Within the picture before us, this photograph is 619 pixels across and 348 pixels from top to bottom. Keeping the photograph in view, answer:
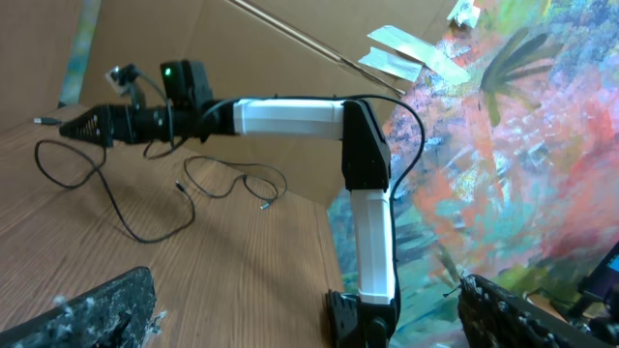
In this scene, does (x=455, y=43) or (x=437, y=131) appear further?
(x=437, y=131)

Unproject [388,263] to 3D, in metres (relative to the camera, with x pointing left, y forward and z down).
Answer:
(-0.121, 0.489, 0.138)

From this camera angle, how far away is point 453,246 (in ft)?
4.117

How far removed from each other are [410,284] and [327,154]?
73.4 centimetres

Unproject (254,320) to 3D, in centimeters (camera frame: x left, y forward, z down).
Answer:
(10.1, 56.4, 26.3)

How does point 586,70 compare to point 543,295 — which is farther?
point 543,295

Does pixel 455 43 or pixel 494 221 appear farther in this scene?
pixel 494 221

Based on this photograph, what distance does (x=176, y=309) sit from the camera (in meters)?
0.506

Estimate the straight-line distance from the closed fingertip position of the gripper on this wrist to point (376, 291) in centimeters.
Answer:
44.2

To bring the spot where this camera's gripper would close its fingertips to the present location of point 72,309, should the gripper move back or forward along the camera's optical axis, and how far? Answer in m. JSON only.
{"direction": "back", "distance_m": 0.031}

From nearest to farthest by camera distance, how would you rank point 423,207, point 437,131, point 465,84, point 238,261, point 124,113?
point 124,113, point 238,261, point 465,84, point 437,131, point 423,207

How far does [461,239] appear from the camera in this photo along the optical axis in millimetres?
1239

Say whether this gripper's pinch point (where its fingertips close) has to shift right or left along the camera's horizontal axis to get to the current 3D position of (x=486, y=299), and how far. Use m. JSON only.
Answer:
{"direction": "right", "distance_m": 0.047}

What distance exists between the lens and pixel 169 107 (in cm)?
52.3

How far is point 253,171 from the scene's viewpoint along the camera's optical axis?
1.000m

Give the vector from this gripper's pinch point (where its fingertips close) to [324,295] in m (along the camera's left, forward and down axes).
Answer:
(-0.032, 0.615, 0.240)

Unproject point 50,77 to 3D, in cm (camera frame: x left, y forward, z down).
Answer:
(59.2, 70.9, -22.1)

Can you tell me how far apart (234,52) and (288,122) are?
46.3cm

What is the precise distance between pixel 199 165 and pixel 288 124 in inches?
19.91

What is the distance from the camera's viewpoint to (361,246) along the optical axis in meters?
0.491

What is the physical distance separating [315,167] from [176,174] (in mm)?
418

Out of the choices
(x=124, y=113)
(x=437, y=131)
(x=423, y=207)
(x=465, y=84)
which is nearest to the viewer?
(x=124, y=113)

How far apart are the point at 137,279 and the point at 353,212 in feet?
1.353

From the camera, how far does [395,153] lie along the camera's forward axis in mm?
1042

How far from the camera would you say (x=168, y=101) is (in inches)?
20.81

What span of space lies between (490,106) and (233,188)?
0.838 metres

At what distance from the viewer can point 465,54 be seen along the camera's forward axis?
910 millimetres
